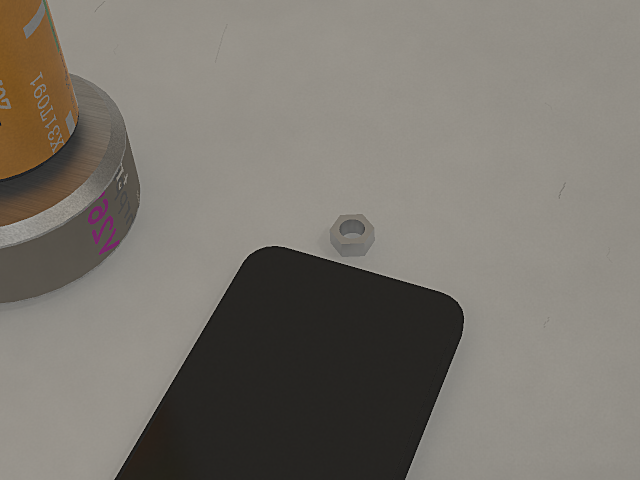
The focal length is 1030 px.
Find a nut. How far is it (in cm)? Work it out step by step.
Position in the image: (348, 227)
Endpoints: (330, 235), (374, 235)
Span in the image = 374 - 330 = 44 px
Actual span ~ 1.4 cm
Distance = focal length * actual span / span in the image = 1030 * 1.4 / 44 = 32.8 cm
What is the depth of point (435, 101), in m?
0.39
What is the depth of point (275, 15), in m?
0.43
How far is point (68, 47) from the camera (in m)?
0.42
